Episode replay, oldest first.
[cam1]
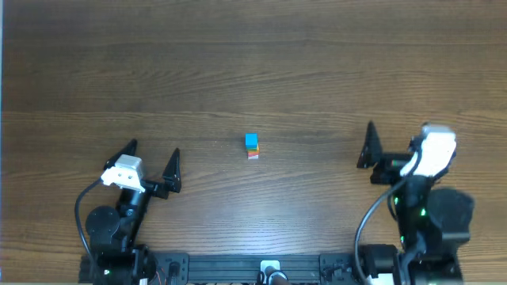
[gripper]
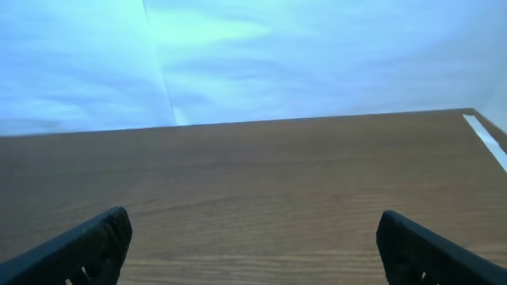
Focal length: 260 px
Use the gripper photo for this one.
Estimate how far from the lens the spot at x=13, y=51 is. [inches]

23

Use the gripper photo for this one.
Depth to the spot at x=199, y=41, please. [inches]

23

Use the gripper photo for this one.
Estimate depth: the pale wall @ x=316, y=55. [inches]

23

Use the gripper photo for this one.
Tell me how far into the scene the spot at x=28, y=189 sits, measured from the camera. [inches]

22

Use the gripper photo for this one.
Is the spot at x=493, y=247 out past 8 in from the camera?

yep

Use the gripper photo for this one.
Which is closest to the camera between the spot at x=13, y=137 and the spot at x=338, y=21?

spot at x=338, y=21

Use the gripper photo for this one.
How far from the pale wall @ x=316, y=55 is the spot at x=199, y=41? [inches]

11

